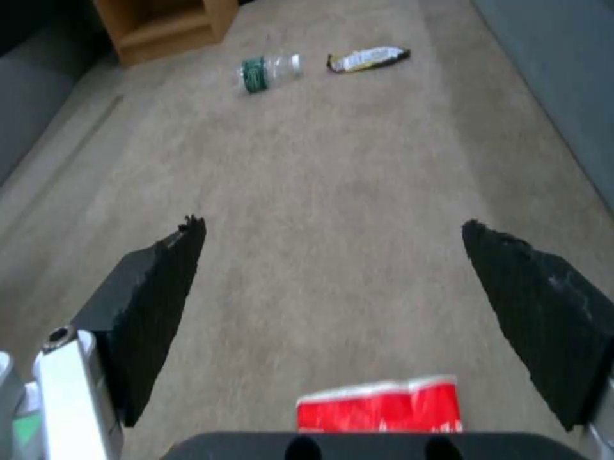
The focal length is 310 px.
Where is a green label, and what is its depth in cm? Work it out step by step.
Location: (254, 71)
Edge pixels: (243, 77), (266, 73)
Size in pixels = √((266 - 243)² + (77 - 73)²) = 23 px
True size ≈ 6.0 cm
Depth = focal length × true size / size in pixels = 310 × 6.0 / 23 = 80.9 cm
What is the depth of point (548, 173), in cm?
45.4
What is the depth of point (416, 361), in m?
0.346
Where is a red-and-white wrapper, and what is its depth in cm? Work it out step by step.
Location: (419, 404)
Edge pixels: (297, 404), (457, 404)
Size in pixels = 457 - 297 = 160 px
True size ≈ 16.1 cm
Depth = focal length × true size / size in pixels = 310 × 16.1 / 160 = 31.2 cm
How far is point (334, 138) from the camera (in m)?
0.623
